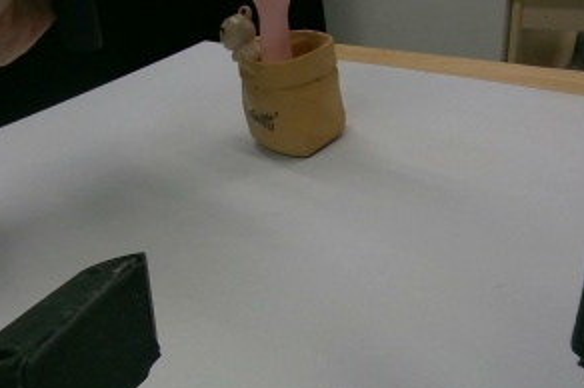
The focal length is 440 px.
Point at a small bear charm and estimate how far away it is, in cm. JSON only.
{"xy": [241, 43], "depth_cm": 31.6}
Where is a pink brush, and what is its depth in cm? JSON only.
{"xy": [275, 39], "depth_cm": 31.5}
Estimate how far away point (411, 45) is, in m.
1.551
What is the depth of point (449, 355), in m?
0.192
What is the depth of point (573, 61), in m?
1.806
